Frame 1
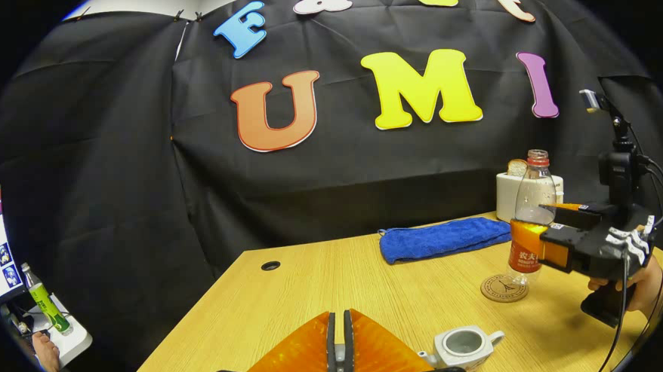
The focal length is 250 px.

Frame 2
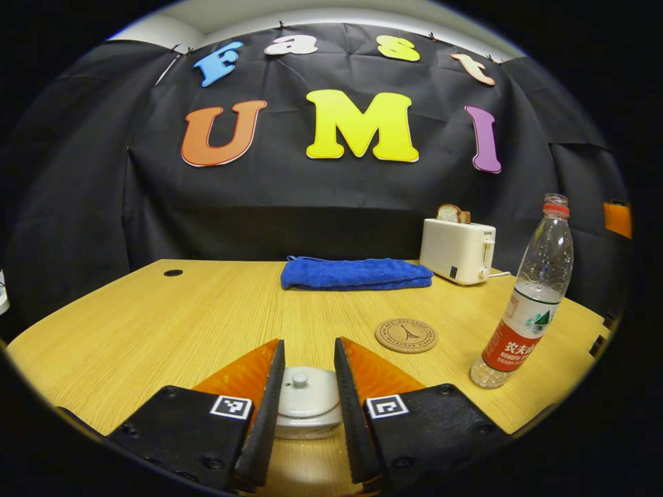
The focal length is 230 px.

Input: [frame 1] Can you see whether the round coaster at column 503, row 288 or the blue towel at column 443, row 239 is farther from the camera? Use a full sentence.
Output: Comparing how far the round coaster at column 503, row 288 and the blue towel at column 443, row 239 are from the camera, the farther is the blue towel.
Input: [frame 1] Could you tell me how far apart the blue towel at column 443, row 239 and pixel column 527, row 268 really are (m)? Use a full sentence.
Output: Between the blue towel at column 443, row 239 and pixel column 527, row 268, the distance is 0.295 metres.
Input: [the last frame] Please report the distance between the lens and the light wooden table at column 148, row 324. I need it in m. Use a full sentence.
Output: Relative to the camera, the light wooden table at column 148, row 324 sits at a depth of 0.227 metres.
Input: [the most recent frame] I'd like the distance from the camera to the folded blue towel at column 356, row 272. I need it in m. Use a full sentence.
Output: From the lens, the folded blue towel at column 356, row 272 is about 0.483 metres away.
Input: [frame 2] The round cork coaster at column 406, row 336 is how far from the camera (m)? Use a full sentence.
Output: The round cork coaster at column 406, row 336 has a depth from the camera of 0.264 metres.
